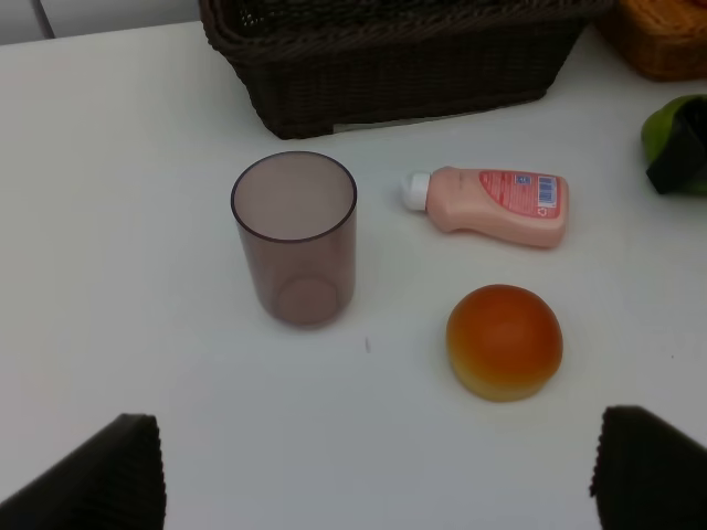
Moving the dark basket at (320, 65) over to the pink bottle requires a horizontal shift in the frame to the right.
Toward the pink bottle, the dark basket at (320, 65) must move in the image in this vertical direction: down.
To place the mauve cup at the pink bottle, the robot would have to move it horizontally to the right in the image.
